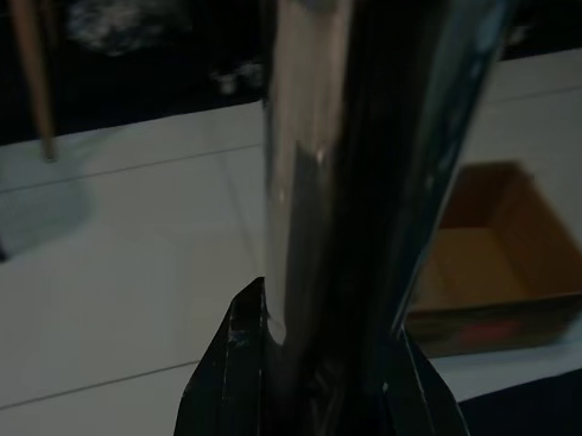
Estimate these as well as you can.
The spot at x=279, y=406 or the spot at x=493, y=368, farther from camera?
I'd go with the spot at x=493, y=368.
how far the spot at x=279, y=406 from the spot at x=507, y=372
Best guess: 94 cm.
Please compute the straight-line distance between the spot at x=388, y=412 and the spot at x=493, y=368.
roughly 93 cm
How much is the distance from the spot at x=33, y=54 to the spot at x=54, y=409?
approx 79 cm
